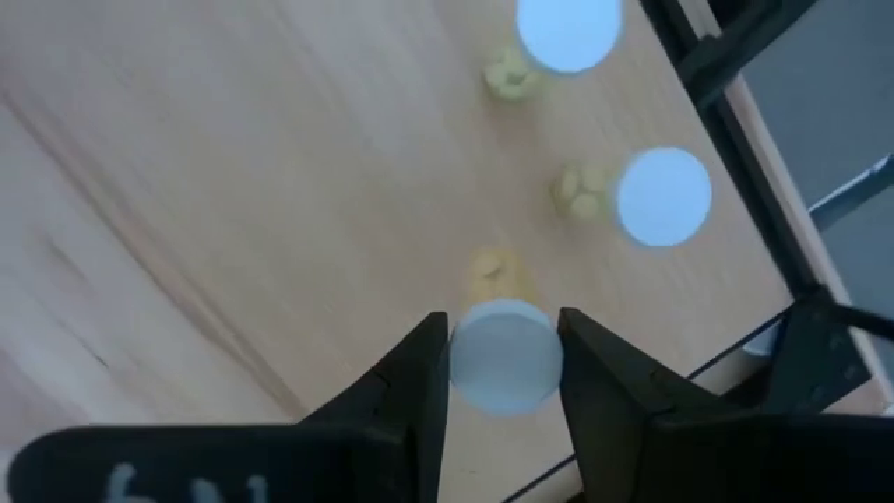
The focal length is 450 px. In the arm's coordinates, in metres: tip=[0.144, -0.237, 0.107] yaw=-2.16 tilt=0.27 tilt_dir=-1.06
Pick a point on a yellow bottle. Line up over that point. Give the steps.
Yellow bottle: pixel (506, 356)
Spot straight below the gripper: (494, 331)
Offset right in the picture ≈ -0.001 m
Offset up in the picture ≈ -0.001 m
Picture right, in the arm's axes = (cos(yaw), sin(yaw)) = (cos(-2.16), sin(-2.16)) = (-0.556, -0.831)
Picture up, in the arm's axes = (-sin(yaw), cos(yaw)) = (0.831, -0.556)
Move = offset right · picture right + offset up · picture up = -0.001 · (-0.556, -0.831) + (-0.001) · (0.831, -0.556) = (0.000, 0.001) m
Target = tip + move = (0.144, -0.237) + (0.000, 0.001) = (0.144, -0.236) m
Distance to move = √(0.000² + 0.001²) = 0.001 m
Lined up to begin with (within 0.02 m)? 0.001 < 0.02, so yes
